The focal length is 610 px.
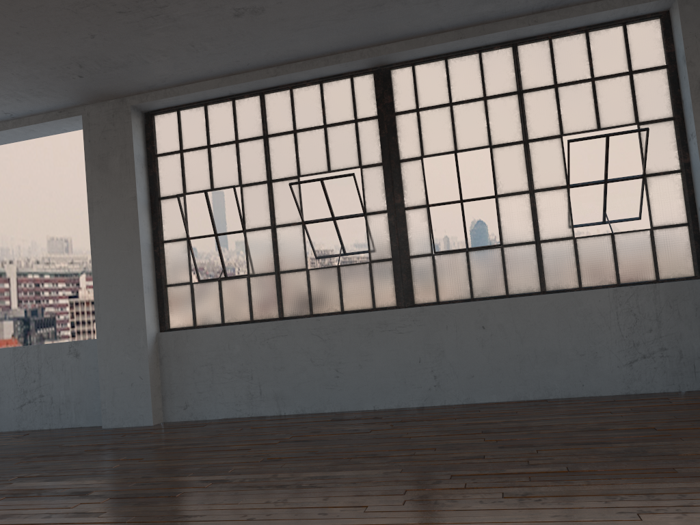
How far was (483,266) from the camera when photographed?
17.7 ft

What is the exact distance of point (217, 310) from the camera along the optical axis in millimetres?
6003

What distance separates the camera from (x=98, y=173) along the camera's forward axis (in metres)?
6.11

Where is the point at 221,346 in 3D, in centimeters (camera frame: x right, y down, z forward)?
(-125, 65, 589)

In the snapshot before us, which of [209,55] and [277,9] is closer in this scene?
[277,9]

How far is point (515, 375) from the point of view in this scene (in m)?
5.23

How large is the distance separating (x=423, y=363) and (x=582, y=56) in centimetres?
303

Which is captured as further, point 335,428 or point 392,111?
point 392,111

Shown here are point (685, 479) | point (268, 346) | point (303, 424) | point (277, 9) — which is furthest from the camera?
point (268, 346)

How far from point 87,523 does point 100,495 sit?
1.75ft

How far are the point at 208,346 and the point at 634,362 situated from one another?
3851 millimetres

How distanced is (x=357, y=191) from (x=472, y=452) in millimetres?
2776

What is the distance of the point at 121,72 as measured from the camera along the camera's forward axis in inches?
217

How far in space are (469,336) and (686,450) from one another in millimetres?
2384

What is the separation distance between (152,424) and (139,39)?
3474 mm

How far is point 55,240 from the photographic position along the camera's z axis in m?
10.0

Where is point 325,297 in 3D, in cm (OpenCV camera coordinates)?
(-23, 17, 575)

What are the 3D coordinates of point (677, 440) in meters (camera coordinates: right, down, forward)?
(1.79, 0.88, 3.31)

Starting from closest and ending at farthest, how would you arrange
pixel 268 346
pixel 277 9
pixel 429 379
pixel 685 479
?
pixel 685 479
pixel 277 9
pixel 429 379
pixel 268 346

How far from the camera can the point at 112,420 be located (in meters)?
5.94

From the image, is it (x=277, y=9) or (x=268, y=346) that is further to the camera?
(x=268, y=346)

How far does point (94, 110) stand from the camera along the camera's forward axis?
6150mm

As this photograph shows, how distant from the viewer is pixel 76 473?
3.95 m
